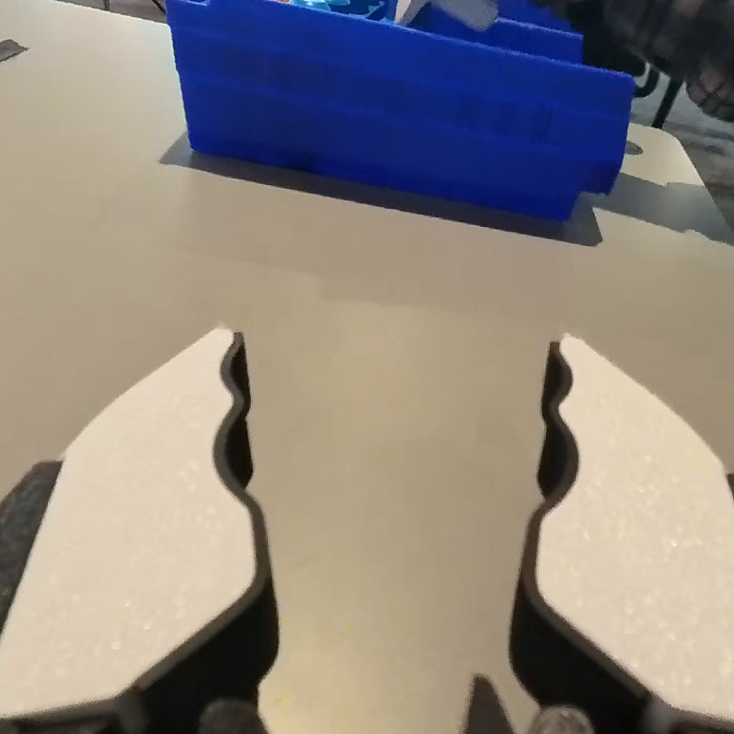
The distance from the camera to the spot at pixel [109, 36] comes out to 600 millimeters.
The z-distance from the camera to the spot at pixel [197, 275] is 333 millimeters.
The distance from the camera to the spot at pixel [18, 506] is 84 millimeters.
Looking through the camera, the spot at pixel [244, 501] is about 88 millimeters away.
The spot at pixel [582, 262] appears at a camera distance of 398 millimeters.
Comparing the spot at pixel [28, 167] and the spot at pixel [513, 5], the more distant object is the spot at pixel [513, 5].
